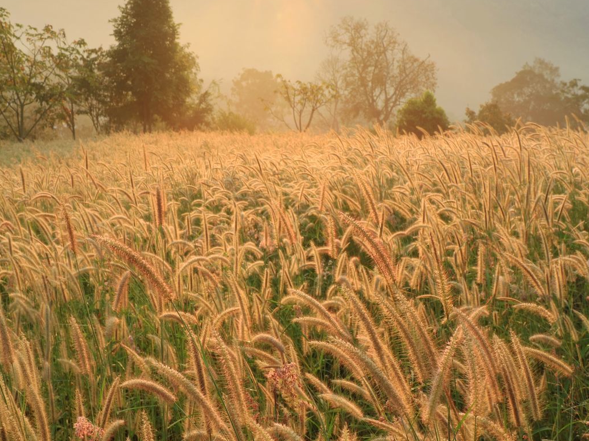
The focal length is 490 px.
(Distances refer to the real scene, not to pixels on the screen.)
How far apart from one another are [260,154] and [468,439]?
7967 mm

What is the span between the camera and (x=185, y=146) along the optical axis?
52.9 ft

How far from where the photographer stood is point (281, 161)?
773cm

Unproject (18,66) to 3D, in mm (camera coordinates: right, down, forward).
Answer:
(-18964, -10626, 34305)

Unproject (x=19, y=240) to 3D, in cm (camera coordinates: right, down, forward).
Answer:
(-198, 14, 358)

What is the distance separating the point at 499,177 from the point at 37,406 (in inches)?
163

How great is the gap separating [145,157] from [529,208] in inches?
127

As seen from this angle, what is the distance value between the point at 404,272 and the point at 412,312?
1.36m

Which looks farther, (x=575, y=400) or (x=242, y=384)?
(x=575, y=400)

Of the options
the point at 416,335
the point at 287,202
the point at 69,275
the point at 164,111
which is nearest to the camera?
the point at 416,335

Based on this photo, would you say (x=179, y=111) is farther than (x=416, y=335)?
Yes

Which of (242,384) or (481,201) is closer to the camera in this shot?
(242,384)

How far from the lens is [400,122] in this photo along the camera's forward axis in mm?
23686

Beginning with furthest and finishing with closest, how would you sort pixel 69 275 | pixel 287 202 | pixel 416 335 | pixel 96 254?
1. pixel 287 202
2. pixel 96 254
3. pixel 69 275
4. pixel 416 335

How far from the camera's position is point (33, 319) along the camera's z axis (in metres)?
2.34

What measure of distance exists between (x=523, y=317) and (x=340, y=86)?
2484 inches

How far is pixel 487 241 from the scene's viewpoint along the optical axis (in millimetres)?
2928

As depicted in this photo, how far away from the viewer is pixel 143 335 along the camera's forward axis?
254 cm

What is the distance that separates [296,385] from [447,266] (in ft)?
6.58

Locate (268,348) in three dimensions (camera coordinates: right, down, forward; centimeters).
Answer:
(-13, 62, 238)

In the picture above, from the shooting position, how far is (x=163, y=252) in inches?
115

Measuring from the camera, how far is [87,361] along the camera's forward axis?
1810 millimetres

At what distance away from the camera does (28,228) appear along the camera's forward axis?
13.6ft
